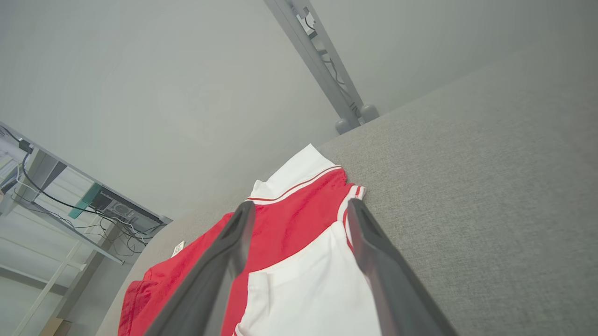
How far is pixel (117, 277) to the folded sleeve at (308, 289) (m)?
1.668
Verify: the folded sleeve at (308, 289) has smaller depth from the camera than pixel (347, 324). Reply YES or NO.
NO
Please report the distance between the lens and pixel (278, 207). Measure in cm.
30.4
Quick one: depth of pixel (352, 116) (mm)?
607
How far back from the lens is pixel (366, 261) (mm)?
81
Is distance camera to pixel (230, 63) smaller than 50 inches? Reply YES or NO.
YES
